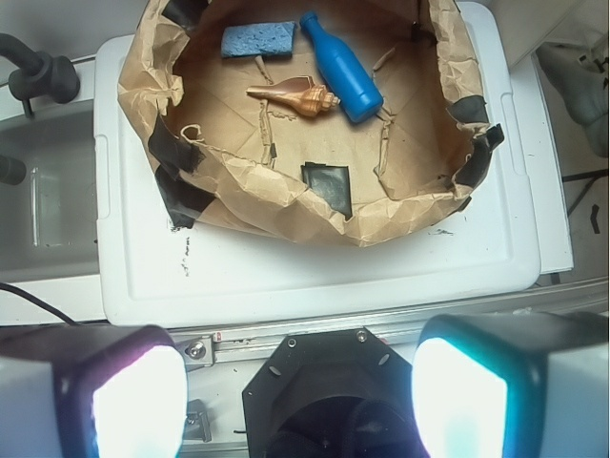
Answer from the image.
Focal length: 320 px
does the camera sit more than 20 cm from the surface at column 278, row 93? Yes
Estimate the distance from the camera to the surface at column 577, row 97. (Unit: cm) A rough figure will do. 29 cm
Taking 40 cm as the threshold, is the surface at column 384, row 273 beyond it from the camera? No
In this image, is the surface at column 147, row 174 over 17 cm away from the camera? Yes
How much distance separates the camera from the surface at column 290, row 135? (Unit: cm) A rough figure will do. 30 cm
